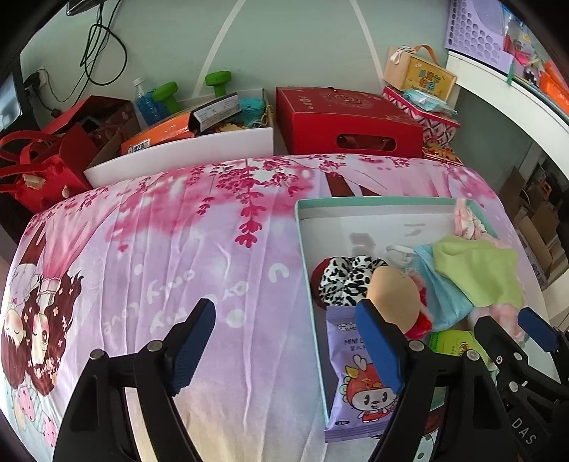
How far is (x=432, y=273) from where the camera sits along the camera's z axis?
173 mm

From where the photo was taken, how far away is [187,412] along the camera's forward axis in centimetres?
13.2

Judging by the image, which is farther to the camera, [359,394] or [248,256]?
[248,256]

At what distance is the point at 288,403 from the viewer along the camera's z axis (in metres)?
0.144

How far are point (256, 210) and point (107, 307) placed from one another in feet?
0.720

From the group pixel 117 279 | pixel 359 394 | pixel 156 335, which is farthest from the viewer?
pixel 117 279

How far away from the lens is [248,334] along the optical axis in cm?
17.9

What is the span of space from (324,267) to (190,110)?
1.171 ft

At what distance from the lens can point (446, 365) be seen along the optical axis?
5.5cm

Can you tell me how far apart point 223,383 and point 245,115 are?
536 millimetres

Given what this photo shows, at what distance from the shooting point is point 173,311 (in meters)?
0.190

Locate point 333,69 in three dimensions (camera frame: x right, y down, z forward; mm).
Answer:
(145, -514, 476)

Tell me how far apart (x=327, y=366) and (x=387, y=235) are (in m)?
0.165

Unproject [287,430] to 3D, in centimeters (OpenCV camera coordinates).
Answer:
(0.3, 15.0, 12.9)

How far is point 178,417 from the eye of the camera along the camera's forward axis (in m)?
0.042

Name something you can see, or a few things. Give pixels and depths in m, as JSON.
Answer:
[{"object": "black-and-white spotted scrunchie", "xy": [349, 281], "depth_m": 0.152}, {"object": "purple wipes packet", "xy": [359, 373], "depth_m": 0.119}, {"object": "pink blossom-print cloth", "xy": [171, 249], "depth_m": 0.232}]

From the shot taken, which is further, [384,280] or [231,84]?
[231,84]

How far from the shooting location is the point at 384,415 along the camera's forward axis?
0.104 meters
